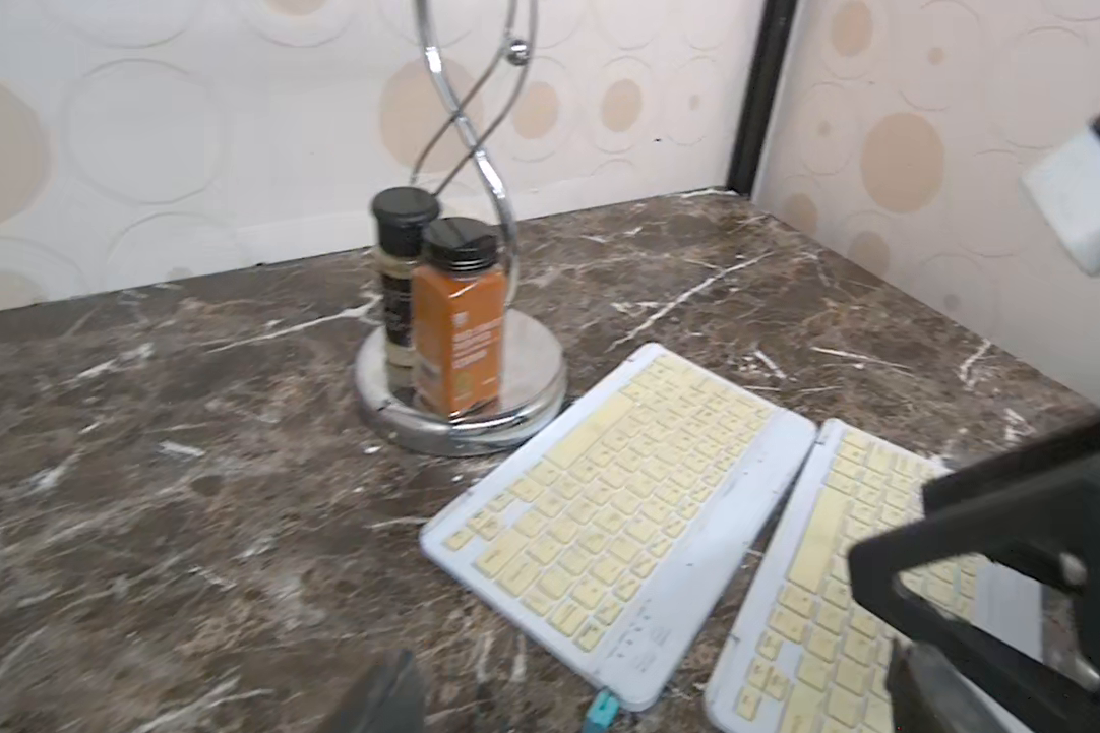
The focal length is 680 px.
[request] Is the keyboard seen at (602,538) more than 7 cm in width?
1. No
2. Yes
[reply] 2. Yes
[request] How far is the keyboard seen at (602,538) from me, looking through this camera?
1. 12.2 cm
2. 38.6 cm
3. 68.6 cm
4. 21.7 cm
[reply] 2. 38.6 cm
